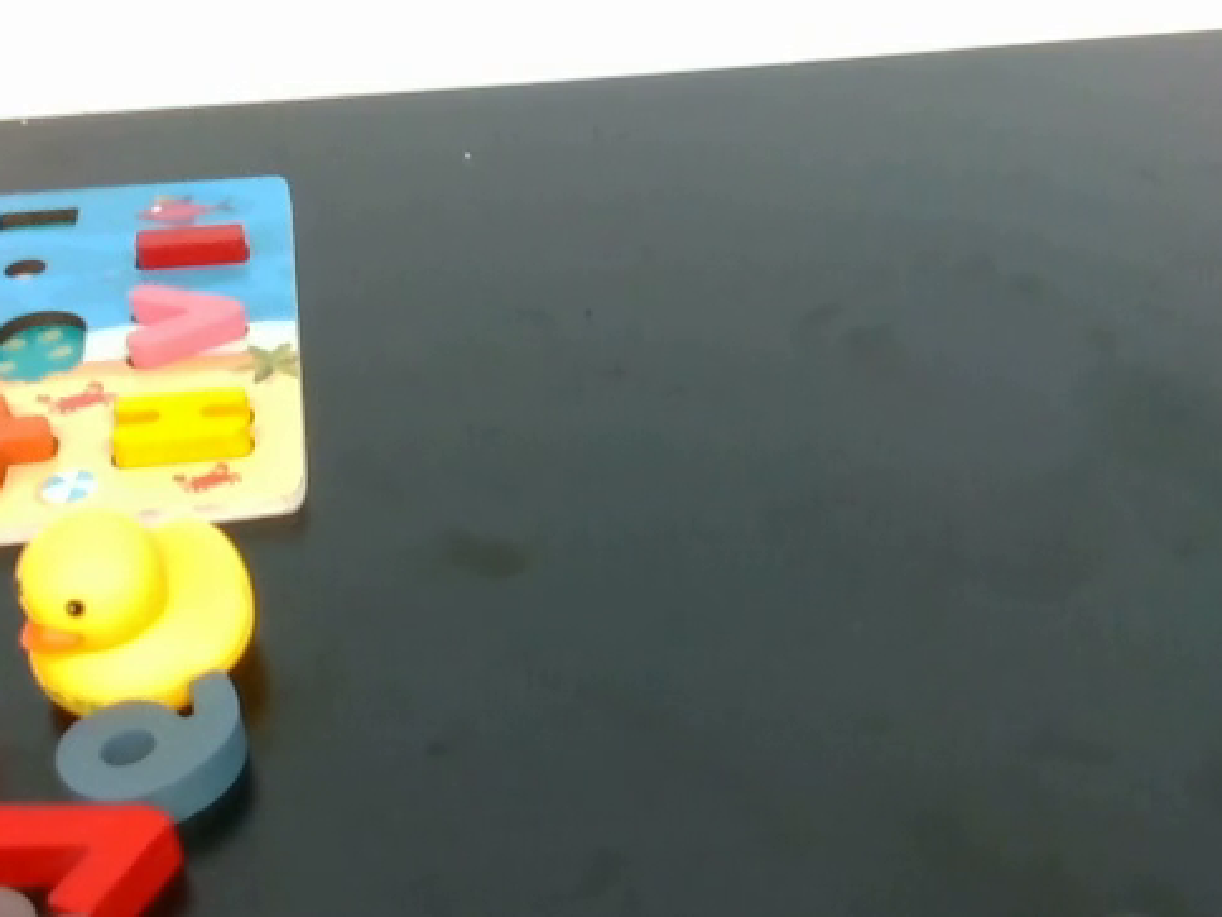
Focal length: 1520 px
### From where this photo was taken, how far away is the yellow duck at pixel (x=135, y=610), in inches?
It's 11.7 in away.

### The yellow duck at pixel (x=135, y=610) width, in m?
I'd put it at 0.043 m.

